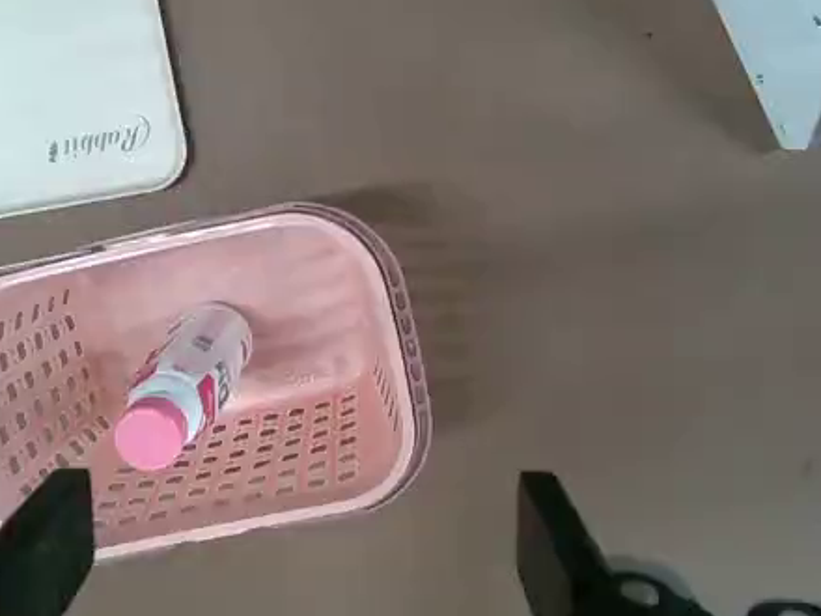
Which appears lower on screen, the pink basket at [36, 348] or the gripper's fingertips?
the gripper's fingertips
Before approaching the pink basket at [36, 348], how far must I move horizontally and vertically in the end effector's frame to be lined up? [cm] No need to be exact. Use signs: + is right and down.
[-23, 7]
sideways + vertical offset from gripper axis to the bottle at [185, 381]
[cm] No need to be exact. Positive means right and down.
[-10, 7]
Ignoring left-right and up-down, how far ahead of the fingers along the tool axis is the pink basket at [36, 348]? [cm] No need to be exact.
37
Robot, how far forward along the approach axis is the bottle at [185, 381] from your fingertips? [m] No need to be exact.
0.28
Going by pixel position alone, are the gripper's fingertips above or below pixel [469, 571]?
above
